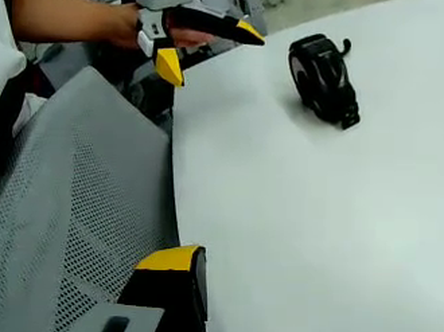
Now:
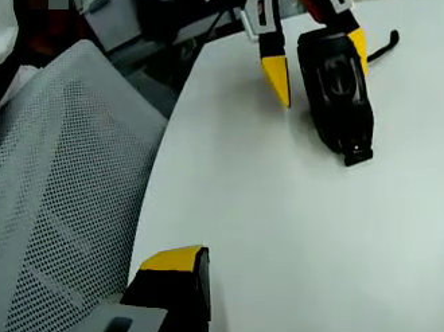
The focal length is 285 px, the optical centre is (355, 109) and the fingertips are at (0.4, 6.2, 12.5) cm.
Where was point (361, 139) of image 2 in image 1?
[350, 108]
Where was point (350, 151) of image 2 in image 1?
[344, 117]
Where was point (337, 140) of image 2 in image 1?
[333, 112]
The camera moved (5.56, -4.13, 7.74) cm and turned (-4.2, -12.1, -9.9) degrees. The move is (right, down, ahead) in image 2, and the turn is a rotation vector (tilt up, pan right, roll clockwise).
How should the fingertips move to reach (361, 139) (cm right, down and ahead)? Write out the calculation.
Same point in image 1: (350, 108)
Lens distortion: small
With the camera's turn undone = (350, 108) rotated by (4.2, 12.1, 9.9) degrees = (413, 91)
Disparity in x = 413 - 361 = 52 px
Pixels from centre = 413 - 355 = 58 px
Depth = (focal length * move right - pixels from centre * move ahead) / disparity = (285 * 5.56 - 58 * 7.74) / 52 = (1584.6 - 448.92) / 52 = 1135.68 / 52 = 21.8 cm
Right of the camera = (x - centre x) * depth / focal length = (361 - 355) * 21.8 / 285 = 0.5 cm
Down from the camera = (y - centre y) * depth / focal length = (139 - 109) * 21.8 / 285 = 2.3 cm
Offset = (right, down, depth) - fingertips = (0.5, 2.3, 21.8) - (0.4, 6.2, 12.5) = (0.1, -3.9, 9.3) cm
Is that point where the fingertips would close? no
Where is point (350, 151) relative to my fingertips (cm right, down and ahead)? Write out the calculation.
Same point in image 1: (344, 117)
Lens distortion: small
With the camera's turn undone = (344, 117) rotated by (4.2, 12.1, 9.9) degrees = (405, 99)
Disparity in x = 405 - 350 = 55 px
Pixels from centre = 405 - 355 = 50 px
Depth = (focal length * move right - pixels from centre * move ahead) / disparity = (285 * 5.56 - 50 * 7.74) / 55 = (1584.6 - 387) / 55 = 1197.6 / 55 = 21.8 cm
Right of the camera = (x - centre x) * depth / focal length = (350 - 355) * 21.8 / 285 = -0.4 cm
Down from the camera = (y - centre y) * depth / focal length = (151 - 109) * 21.8 / 285 = 3.2 cm
Offset = (right, down, depth) - fingertips = (-0.4, 3.2, 21.8) - (0.4, 6.2, 12.5) = (-0.8, -3.0, 9.3) cm
Is that point where the fingertips would close? no
